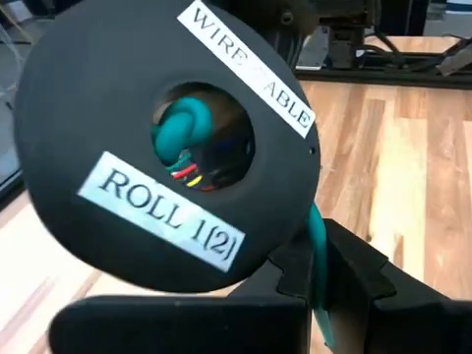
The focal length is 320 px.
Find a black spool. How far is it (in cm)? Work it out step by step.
Pixel: (116, 52)
Endpoints: (59, 242), (231, 72)
Apparent size = √((231 − 59)² + (242 − 72)²) = 242 px
Real size ≈ 5.1 cm
Distance = focal length × real size ÷ apparent size = 320 × 5.1 ÷ 242 = 6.7 cm
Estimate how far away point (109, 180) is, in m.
0.063
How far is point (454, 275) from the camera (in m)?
0.256
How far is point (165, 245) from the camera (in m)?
0.068
